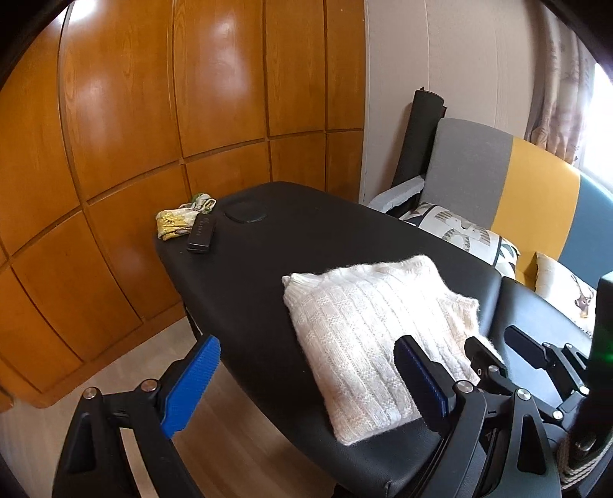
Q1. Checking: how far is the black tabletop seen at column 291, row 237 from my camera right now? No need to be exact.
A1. 58 cm

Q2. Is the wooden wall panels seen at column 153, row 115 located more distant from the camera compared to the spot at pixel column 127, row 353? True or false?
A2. false

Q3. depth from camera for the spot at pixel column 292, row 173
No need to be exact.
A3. 111 cm

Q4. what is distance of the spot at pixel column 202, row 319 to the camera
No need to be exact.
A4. 40 cm

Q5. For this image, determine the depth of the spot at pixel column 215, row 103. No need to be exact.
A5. 65 cm

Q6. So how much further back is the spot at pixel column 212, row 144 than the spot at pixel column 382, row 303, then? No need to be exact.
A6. 45 cm

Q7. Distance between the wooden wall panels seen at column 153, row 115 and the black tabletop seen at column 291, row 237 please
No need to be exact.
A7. 62 cm

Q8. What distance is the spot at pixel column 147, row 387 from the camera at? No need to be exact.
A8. 6 cm

